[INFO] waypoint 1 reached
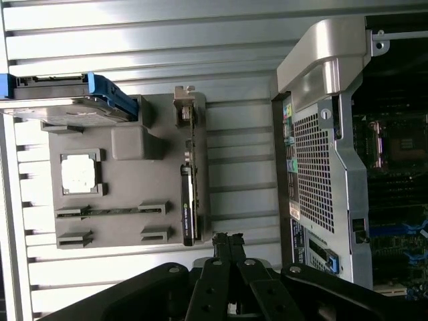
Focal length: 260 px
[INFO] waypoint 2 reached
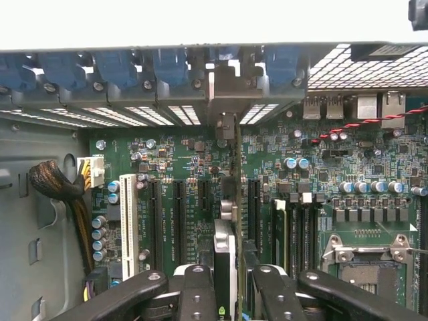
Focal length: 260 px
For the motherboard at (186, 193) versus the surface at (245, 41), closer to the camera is the surface at (245, 41).
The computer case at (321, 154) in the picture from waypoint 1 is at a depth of 24.7 cm.
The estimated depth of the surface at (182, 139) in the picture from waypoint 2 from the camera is 21.7 cm.
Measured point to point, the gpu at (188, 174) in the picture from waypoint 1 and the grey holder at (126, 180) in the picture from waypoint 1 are 12.1 cm apart.
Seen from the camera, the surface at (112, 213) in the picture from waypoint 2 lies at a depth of 21.5 cm.
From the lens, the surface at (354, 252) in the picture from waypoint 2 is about 21.7 cm away.
